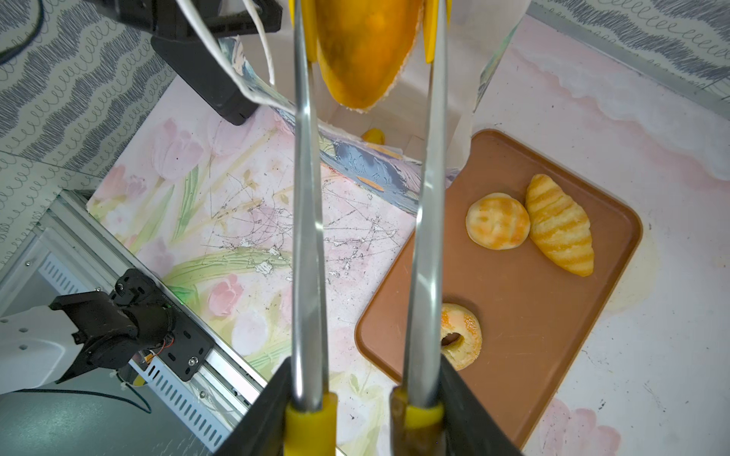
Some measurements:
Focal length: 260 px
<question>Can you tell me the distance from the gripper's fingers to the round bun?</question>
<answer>31.1 cm</answer>
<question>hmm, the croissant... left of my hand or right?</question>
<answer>Right</answer>
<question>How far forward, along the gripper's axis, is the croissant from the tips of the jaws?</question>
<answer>23.9 cm</answer>
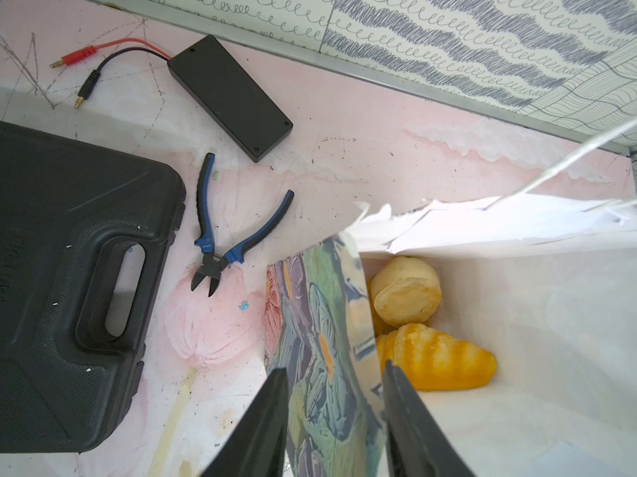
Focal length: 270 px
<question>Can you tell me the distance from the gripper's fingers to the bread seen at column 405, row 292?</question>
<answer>19.8 cm</answer>
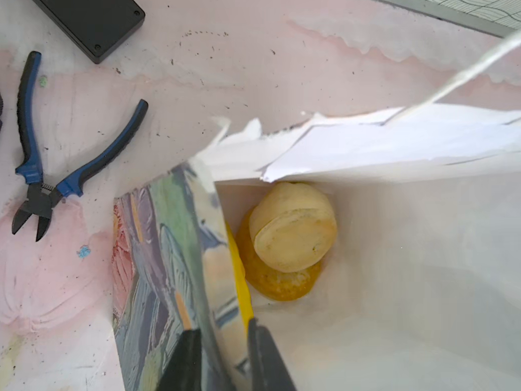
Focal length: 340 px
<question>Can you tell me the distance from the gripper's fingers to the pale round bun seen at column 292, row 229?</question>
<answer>19.1 cm</answer>
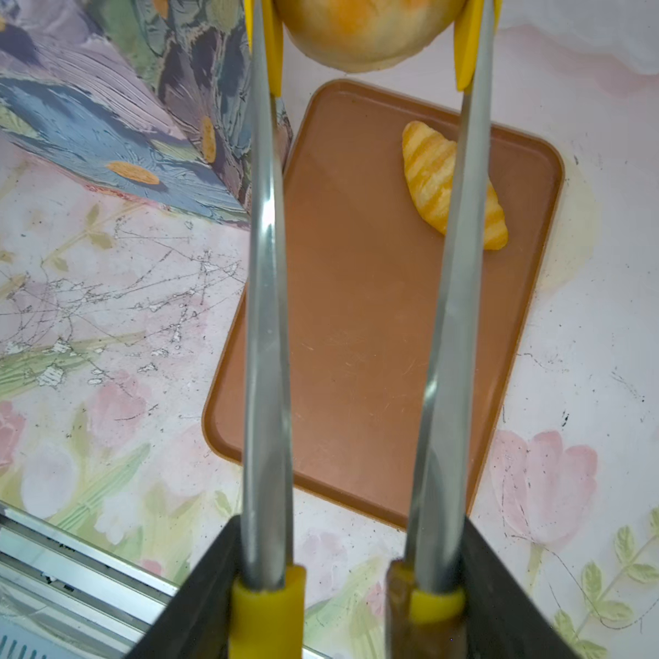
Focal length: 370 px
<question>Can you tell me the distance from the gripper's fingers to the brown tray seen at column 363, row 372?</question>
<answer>27.1 cm</answer>
